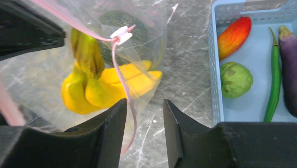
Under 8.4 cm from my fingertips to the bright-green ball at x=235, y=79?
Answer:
No.
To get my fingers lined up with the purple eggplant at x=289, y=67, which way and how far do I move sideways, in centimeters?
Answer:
That's 28.8 cm right.
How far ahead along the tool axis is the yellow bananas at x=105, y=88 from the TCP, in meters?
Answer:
0.053 m from the fingertips.
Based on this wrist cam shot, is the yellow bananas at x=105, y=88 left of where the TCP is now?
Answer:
Yes.
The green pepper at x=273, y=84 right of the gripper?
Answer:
Yes.
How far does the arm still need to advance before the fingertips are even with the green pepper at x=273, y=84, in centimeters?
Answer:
Approx. 12.7 cm.
